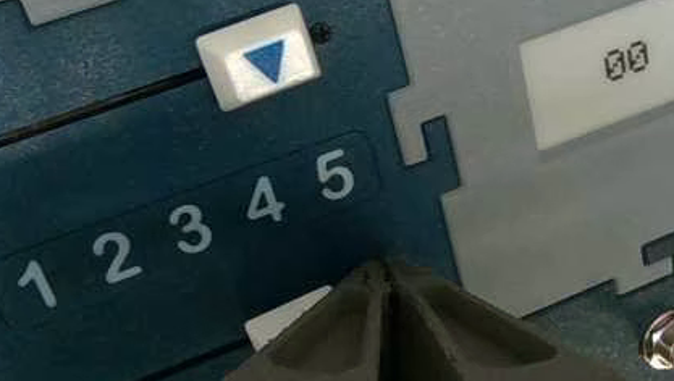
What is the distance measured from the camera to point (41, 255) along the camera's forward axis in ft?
0.427

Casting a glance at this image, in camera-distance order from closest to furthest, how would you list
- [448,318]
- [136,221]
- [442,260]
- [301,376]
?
1. [301,376]
2. [448,318]
3. [136,221]
4. [442,260]

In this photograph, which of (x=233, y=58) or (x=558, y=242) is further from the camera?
(x=558, y=242)

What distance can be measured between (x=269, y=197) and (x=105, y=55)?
1.59 inches

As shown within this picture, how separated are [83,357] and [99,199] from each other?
33 mm

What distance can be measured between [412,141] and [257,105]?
3.3 cm

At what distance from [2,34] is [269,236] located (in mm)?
60

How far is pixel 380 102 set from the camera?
0.138 m

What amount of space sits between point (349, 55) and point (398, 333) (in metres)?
0.053

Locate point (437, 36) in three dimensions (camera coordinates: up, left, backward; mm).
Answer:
(31, -20, -137)

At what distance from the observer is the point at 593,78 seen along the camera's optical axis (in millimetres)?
150

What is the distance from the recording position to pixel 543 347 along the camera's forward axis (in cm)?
9.4

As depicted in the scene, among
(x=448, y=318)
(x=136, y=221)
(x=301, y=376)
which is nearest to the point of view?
(x=301, y=376)

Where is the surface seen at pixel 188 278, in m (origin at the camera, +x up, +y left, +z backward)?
(-0.017, 0.029, -0.139)

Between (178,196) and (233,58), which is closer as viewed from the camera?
(233,58)

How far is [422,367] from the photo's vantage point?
4.28 inches

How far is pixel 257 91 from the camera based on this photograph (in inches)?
4.54

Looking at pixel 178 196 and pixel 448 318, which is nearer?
pixel 448 318

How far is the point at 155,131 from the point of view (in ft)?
0.421

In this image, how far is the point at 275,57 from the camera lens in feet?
0.376

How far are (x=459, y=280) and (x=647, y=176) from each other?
5.0cm

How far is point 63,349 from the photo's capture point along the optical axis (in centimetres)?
13.7

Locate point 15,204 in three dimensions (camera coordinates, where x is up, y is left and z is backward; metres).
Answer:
(-0.002, 0.058, -0.126)
